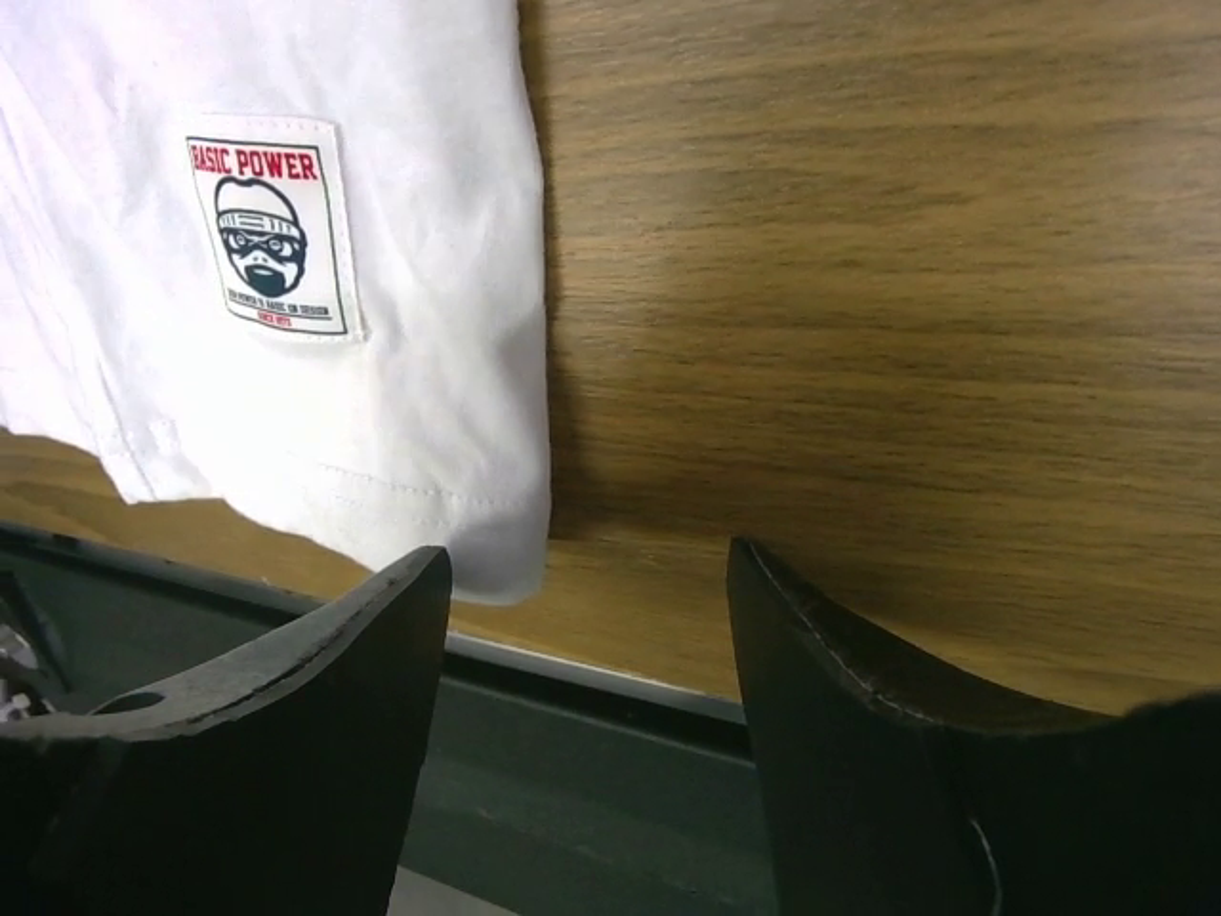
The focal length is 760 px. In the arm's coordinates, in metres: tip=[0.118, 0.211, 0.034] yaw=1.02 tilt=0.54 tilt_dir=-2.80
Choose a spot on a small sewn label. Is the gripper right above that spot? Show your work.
Small sewn label: pixel (269, 186)
Spot straight below the gripper: (616, 524)
Offset right in the image ≈ -0.064 m
Offset up in the image ≈ 0.066 m
Image right, in the arm's axes = (cos(yaw), sin(yaw)) = (cos(1.02), sin(1.02)) = (0.523, 0.852)
Image up, in the arm's axes = (-sin(yaw), cos(yaw)) = (-0.852, 0.523)
Move = offset right × image right + offset up × image up = -0.064 × (0.523, 0.852) + 0.066 × (-0.852, 0.523) = (-0.090, -0.020) m
New position = tip + move = (0.118, 0.211) + (-0.090, -0.020) = (0.028, 0.191) m
Distance to move = √((-0.090)² + (-0.020)²) = 0.092 m
Lined up (within 0.02 m)? 0.092 ≥ 0.02, so no
